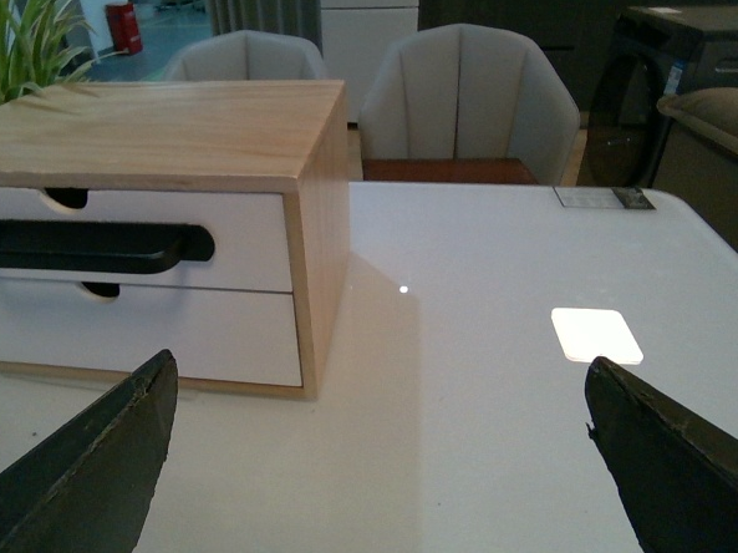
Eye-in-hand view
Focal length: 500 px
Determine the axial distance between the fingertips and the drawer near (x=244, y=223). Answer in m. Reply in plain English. The forward offset of the drawer near (x=244, y=223) from the gripper's fingertips along the approach axis is 0.231m.
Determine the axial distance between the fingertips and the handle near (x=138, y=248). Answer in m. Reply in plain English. The forward offset of the handle near (x=138, y=248) from the gripper's fingertips along the approach axis is 0.219m.
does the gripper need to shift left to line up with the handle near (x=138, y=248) Yes
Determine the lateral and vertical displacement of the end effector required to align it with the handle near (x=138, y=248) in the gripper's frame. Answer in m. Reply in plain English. The alignment correction needed for the handle near (x=138, y=248) in gripper coordinates is 0.146m to the left and 0.092m down.
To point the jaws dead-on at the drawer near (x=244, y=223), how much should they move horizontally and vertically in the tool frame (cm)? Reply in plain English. In the tool frame, pointing the fingers straight at the drawer near (x=244, y=223) calls for a shift of 7.4cm to the left and 7.9cm down.
